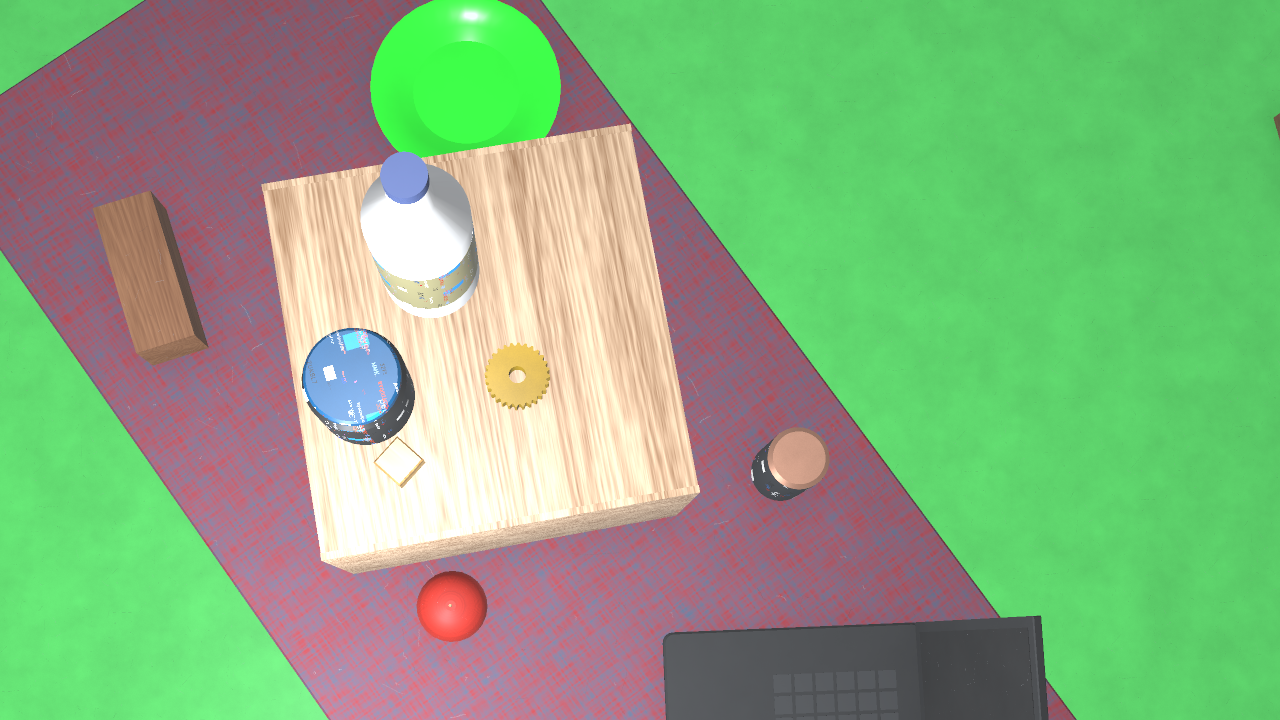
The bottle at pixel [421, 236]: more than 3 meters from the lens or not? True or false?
false
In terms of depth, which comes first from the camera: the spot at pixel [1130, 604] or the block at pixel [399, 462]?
block at pixel [399, 462]
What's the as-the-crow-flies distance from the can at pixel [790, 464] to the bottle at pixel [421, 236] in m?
0.47
